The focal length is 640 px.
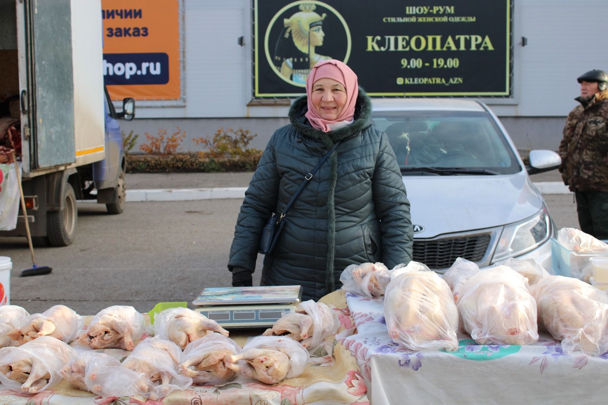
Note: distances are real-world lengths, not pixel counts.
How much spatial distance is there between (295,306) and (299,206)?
36.1 inches

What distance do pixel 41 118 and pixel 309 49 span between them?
470 inches

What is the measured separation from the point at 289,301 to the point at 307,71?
16412mm

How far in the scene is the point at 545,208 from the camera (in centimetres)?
473

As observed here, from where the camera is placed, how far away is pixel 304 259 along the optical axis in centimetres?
318

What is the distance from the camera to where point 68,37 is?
7.93m

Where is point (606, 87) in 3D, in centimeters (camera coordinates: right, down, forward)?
(293, -111, 620)

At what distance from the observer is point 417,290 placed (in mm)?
1914

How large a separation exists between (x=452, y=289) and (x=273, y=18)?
16975mm

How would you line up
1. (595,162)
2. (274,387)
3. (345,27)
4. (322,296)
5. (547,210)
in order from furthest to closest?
1. (345,27)
2. (595,162)
3. (547,210)
4. (322,296)
5. (274,387)

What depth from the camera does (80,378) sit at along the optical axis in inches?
71.1

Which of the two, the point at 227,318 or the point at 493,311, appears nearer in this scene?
the point at 493,311

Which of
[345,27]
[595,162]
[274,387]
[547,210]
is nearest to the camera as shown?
[274,387]

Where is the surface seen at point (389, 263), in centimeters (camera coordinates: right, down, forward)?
(42, 29, 310)

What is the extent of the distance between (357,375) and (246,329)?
0.59 meters

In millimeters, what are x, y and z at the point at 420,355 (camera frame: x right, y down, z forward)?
(329, 431, 1798)

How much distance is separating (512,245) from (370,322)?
253 centimetres

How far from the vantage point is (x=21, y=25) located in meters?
6.85

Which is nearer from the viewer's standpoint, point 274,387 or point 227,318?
point 274,387

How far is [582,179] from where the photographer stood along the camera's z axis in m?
6.09

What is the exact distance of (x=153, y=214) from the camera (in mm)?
11172

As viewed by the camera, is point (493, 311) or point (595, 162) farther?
point (595, 162)

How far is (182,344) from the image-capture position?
1.98m
